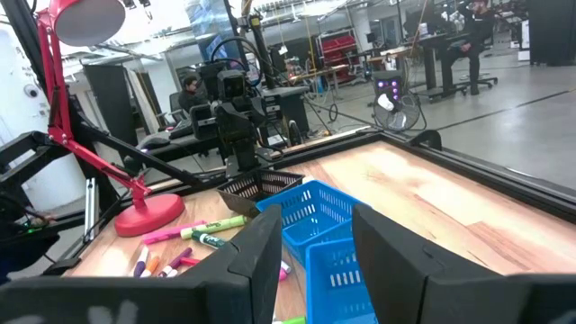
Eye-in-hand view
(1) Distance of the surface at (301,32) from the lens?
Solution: 4.24 metres
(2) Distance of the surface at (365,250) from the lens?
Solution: 0.09 metres
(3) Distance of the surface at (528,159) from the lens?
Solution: 2.30 metres
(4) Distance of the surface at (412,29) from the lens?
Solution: 4.16 metres
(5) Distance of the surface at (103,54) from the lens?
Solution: 3.89 metres
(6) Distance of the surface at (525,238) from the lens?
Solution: 0.33 metres
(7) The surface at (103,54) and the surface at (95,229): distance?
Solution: 4.18 metres
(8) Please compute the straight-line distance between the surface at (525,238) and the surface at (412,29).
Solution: 4.57 metres
